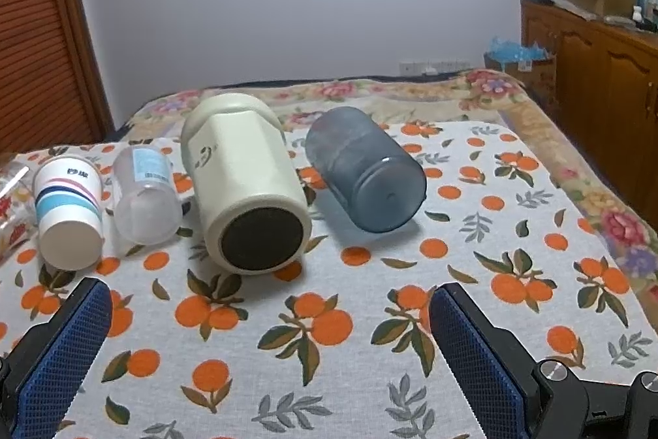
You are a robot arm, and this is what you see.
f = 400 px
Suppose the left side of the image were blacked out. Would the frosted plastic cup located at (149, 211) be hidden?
Yes.
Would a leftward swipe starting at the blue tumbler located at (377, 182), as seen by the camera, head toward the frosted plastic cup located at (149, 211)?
Yes.
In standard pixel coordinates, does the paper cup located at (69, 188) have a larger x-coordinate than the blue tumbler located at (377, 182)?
No.
